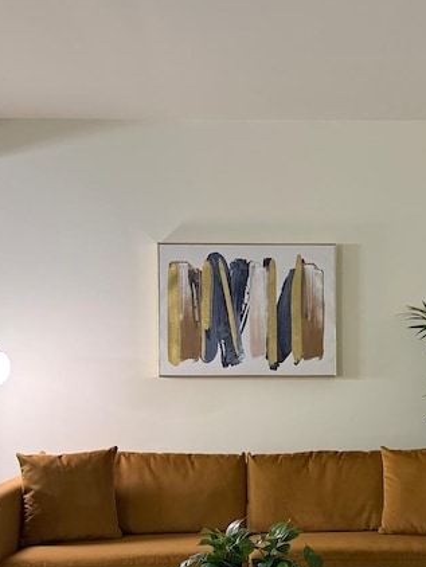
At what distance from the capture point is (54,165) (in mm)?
4943

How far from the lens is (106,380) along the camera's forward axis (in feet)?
15.7

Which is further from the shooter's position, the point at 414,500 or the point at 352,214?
the point at 352,214

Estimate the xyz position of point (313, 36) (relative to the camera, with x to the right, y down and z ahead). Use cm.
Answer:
(44, -106, 376)

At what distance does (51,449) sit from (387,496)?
1.90 metres

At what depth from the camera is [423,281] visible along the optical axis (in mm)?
4781

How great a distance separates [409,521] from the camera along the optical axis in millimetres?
4015

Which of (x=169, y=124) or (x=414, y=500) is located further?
(x=169, y=124)

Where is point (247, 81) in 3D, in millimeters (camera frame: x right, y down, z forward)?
(180, -998, 4318)

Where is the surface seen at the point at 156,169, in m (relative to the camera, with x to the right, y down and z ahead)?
(-0.32, -0.64, 4.92)

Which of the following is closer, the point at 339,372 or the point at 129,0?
the point at 129,0

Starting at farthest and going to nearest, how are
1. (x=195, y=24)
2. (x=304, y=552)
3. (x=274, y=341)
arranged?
(x=274, y=341) → (x=195, y=24) → (x=304, y=552)

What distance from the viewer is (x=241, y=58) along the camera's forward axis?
402 cm

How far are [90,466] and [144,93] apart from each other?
1.94 metres

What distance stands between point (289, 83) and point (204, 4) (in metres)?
0.98

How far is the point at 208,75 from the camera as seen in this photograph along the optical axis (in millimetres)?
4250

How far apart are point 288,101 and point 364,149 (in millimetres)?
582

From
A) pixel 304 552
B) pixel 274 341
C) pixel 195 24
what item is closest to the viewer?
pixel 304 552

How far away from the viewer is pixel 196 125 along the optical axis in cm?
494

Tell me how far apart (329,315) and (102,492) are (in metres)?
1.60

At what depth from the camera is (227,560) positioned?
117 inches

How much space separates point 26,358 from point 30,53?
1.69 meters

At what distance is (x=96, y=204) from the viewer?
16.1ft
